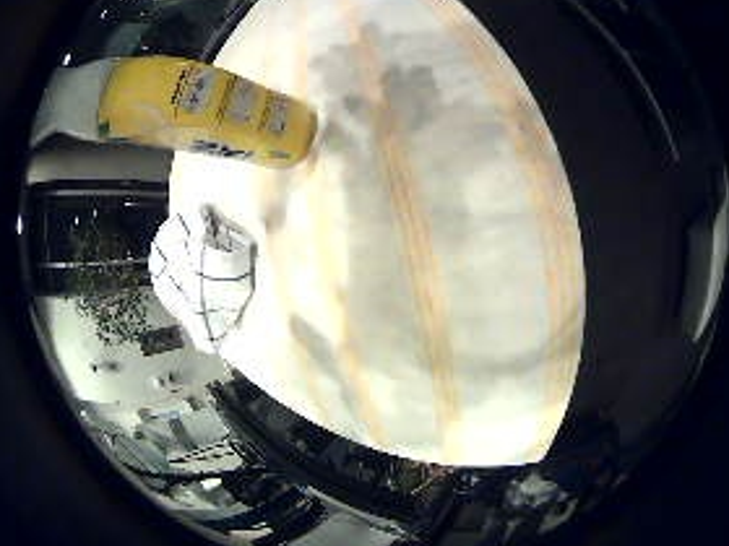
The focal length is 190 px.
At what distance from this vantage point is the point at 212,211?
261 millimetres

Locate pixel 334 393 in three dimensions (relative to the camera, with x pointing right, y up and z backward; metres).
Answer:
(-0.028, -0.112, -0.172)

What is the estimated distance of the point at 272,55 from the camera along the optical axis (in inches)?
5.35

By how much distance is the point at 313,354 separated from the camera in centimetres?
17.3

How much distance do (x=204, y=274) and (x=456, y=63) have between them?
10.09 inches

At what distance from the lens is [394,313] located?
117 millimetres

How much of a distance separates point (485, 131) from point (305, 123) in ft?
0.369

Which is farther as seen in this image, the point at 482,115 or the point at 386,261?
the point at 386,261

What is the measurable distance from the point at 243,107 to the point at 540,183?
150 millimetres

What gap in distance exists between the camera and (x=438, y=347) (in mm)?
107

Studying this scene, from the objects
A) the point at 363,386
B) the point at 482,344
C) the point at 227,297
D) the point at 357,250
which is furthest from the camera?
the point at 227,297

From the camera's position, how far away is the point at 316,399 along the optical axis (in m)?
0.194

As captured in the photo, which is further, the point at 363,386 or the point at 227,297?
the point at 227,297

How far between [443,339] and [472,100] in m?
0.127

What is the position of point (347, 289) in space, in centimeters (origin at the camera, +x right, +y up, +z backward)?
(-1.1, -1.1, -13.3)

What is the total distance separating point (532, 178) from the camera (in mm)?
62

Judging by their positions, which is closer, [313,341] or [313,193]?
[313,193]

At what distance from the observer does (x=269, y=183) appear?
0.525 ft

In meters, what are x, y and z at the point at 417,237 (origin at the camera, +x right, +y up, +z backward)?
(0.028, 0.017, -0.099)

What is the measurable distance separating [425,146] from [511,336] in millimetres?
107

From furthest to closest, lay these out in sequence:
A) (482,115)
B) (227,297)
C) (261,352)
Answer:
(261,352) → (227,297) → (482,115)

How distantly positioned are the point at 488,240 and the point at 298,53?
24.5 centimetres

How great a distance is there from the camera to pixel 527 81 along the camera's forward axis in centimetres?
9.2
